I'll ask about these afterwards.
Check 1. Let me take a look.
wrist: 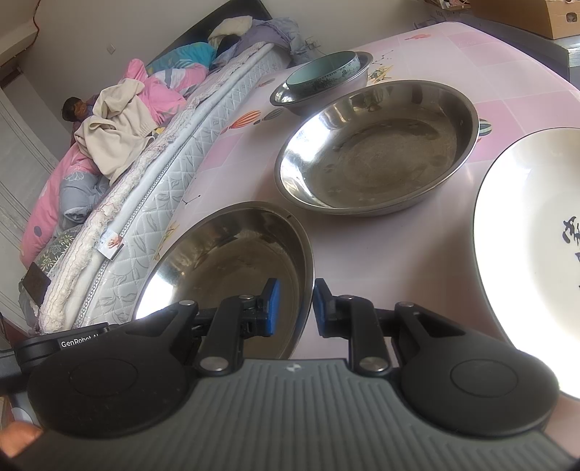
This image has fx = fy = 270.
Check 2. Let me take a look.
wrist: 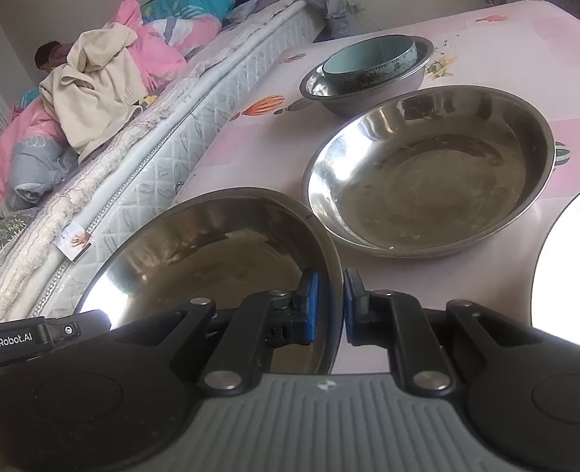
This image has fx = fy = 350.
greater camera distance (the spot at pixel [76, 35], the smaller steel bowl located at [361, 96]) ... The spot at pixel [76, 35]
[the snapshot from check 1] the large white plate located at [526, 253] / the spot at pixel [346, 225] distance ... 5.6 inches
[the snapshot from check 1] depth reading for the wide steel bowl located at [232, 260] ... 9.1 inches
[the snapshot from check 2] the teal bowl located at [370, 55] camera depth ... 15.7 inches
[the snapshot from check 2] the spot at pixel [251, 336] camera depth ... 3.0 inches
